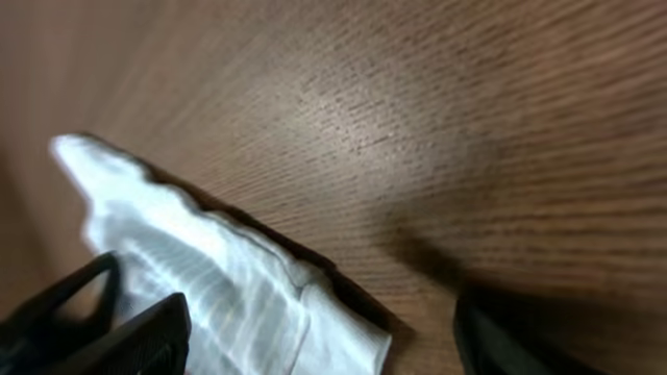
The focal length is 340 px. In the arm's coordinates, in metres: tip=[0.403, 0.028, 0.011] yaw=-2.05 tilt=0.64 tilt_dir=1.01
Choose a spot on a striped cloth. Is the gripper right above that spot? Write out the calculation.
Striped cloth: at (274, 327)
Spot straight below the gripper: (375, 267)
Offset right in the image ≈ -0.047 m
Offset up in the image ≈ -0.050 m
Image right, in the arm's axes = (cos(yaw), sin(yaw)) = (cos(-2.05), sin(-2.05)) = (-0.461, -0.887)
Image up, in the arm's axes = (-sin(yaw), cos(yaw)) = (0.887, -0.461)
Move = offset right × image right + offset up × image up = -0.047 × (-0.461, -0.887) + (-0.050) × (0.887, -0.461) = (-0.023, 0.065) m
New position = tip + move = (0.403, 0.028) + (-0.023, 0.065) = (0.380, 0.093) m
Length of the move = √((-0.023)² + 0.065²) = 0.069 m
Lined up (within 0.02 m)? 0.069 ≥ 0.02, so no
